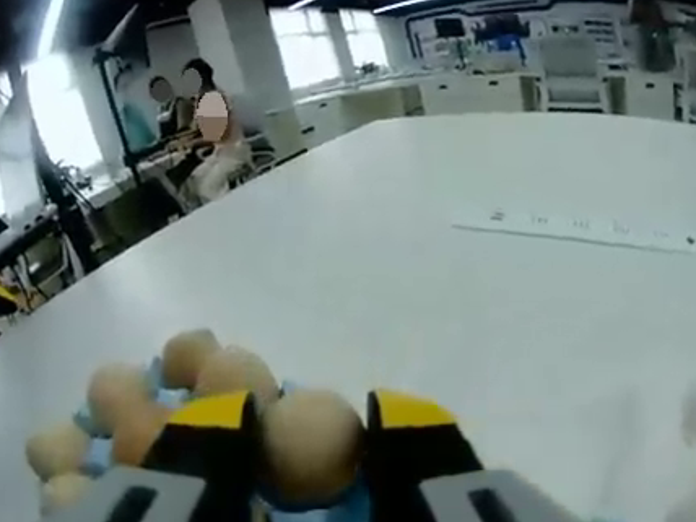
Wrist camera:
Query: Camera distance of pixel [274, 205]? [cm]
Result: around 48.4 centimetres
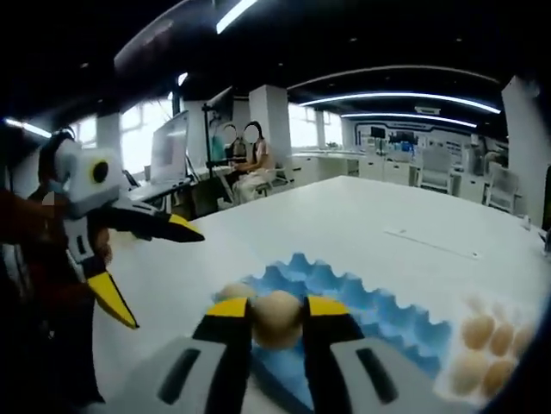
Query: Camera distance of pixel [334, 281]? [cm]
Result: around 21.0 centimetres
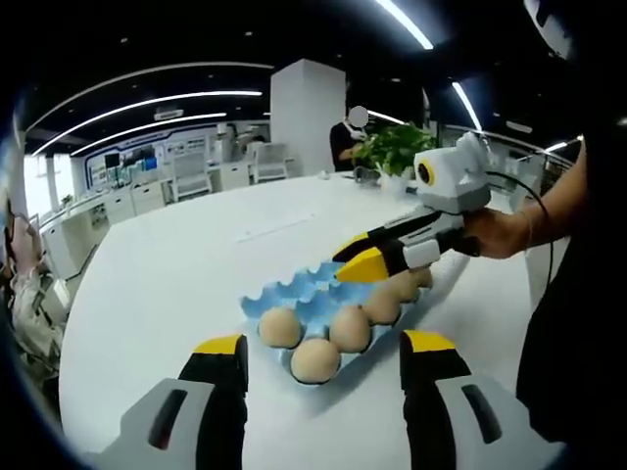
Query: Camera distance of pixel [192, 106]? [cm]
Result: around 435.5 centimetres
